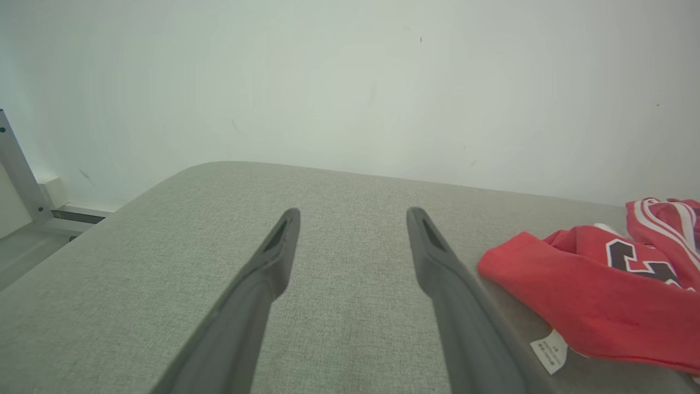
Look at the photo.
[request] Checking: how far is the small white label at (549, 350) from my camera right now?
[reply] 215mm
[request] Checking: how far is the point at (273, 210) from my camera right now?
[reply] 350mm
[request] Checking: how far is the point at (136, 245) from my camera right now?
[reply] 280mm
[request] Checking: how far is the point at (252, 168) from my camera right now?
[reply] 499mm
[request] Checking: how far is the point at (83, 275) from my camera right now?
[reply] 242mm
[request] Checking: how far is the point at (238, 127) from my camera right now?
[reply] 641mm
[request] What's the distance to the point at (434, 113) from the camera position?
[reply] 606mm
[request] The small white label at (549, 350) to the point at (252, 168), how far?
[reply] 491mm
